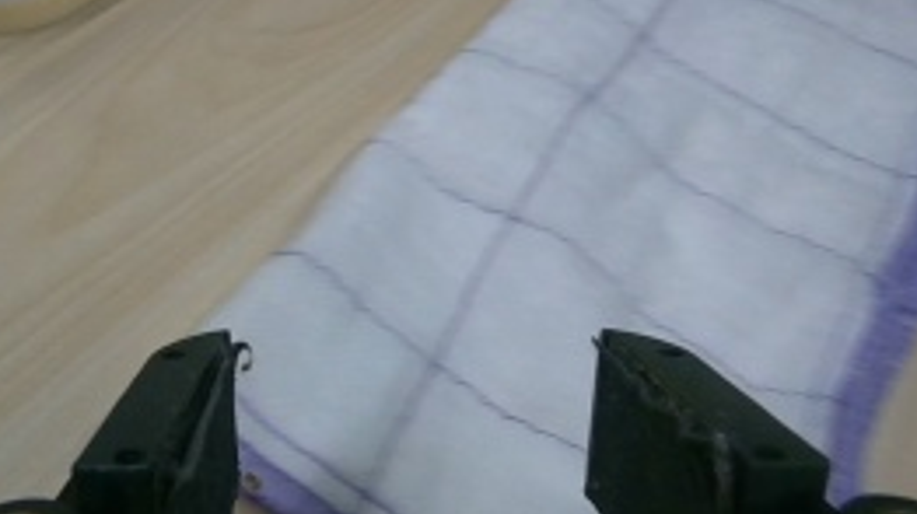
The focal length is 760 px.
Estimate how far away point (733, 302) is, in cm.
18.7
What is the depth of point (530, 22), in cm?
23.6
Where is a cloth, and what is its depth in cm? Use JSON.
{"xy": [670, 166], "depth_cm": 21.1}
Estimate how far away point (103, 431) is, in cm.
7.6
